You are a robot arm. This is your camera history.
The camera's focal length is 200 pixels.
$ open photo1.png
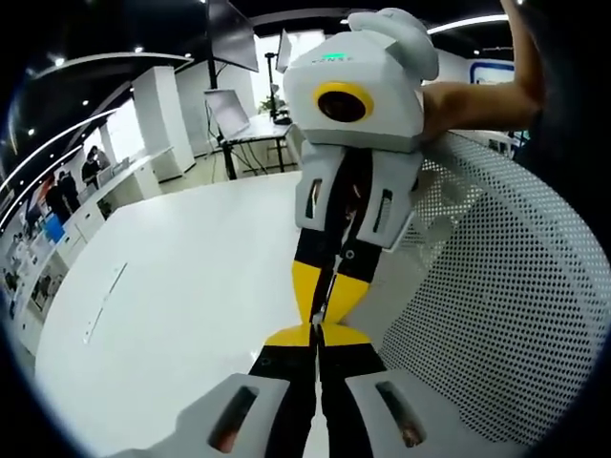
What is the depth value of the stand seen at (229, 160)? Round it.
approximately 36 in

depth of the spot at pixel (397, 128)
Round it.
approximately 3 in

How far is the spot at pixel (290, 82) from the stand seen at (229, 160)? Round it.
approximately 38 in

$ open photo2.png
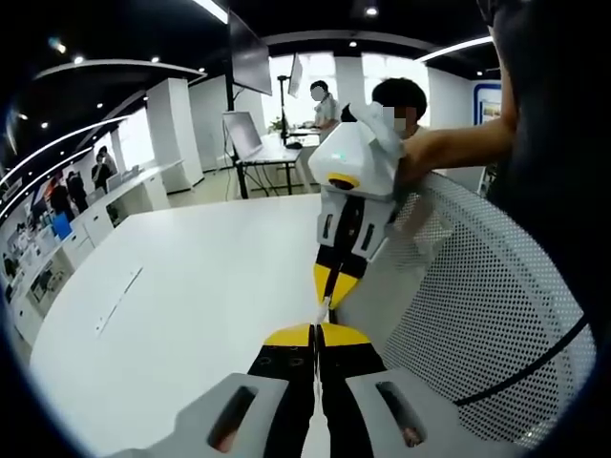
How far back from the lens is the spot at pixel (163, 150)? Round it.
approximately 130 in

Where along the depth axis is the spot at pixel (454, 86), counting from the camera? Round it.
approximately 102 in

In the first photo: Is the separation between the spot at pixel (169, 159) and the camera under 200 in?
yes

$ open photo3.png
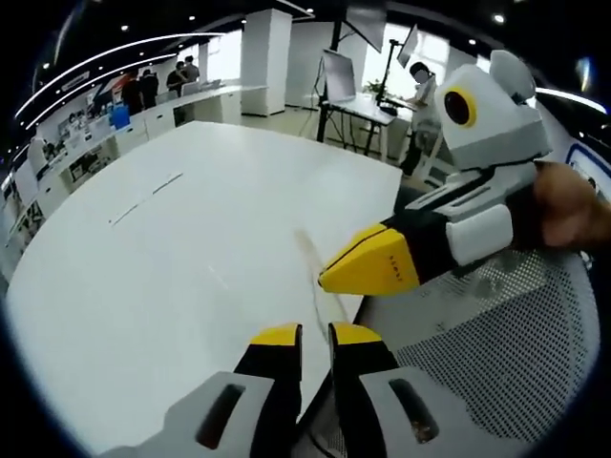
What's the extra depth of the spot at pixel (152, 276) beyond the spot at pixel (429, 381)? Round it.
approximately 9 in

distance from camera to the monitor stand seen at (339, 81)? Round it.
approximately 28 in

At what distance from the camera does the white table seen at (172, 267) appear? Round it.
approximately 11 in

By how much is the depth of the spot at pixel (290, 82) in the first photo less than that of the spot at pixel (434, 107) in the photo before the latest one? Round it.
114 in

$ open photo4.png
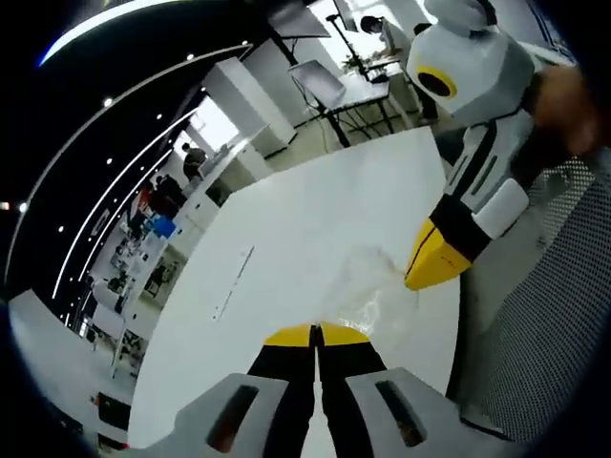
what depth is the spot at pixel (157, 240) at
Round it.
approximately 78 in

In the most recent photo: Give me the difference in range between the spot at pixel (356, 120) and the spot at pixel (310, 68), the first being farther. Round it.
approximately 76 in

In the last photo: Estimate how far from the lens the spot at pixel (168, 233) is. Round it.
approximately 80 in

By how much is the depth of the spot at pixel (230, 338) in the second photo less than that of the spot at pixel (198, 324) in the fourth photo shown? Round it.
10 in

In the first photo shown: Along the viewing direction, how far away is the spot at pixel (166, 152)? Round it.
approximately 124 in

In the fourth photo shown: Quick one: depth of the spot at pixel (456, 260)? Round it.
approximately 4 in

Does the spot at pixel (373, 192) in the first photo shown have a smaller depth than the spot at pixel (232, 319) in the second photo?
yes

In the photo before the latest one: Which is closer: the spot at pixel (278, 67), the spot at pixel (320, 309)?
the spot at pixel (320, 309)

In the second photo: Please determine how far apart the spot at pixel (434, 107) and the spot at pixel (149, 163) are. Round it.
approximately 253 in

